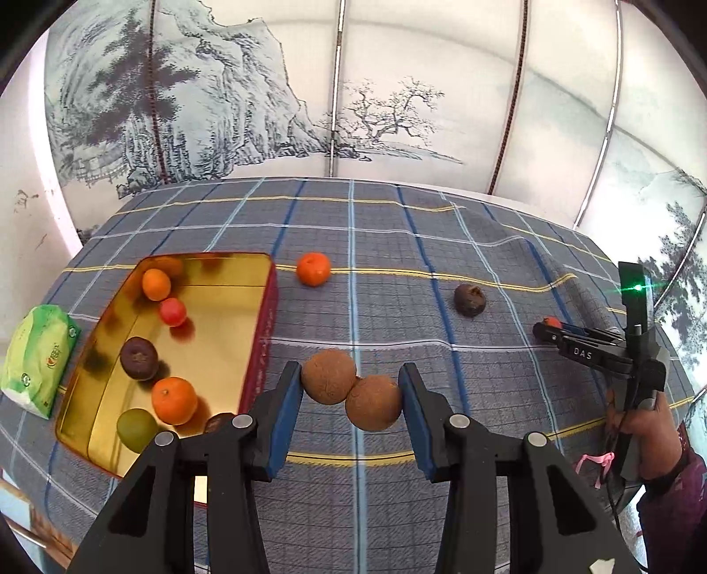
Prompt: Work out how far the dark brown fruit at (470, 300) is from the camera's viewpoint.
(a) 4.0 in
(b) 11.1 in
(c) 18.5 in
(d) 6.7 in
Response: b

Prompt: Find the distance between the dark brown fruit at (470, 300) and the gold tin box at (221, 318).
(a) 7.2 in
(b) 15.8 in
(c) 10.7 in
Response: c

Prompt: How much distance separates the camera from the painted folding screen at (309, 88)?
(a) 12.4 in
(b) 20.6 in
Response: b

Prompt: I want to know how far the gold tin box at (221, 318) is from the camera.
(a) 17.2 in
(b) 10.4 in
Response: b

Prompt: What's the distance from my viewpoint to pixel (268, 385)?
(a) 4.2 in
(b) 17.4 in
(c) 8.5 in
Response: c

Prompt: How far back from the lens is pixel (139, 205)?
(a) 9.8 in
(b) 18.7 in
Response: b

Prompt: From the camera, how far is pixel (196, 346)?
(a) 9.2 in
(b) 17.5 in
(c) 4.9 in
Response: a

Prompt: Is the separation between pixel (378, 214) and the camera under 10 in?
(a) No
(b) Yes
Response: a

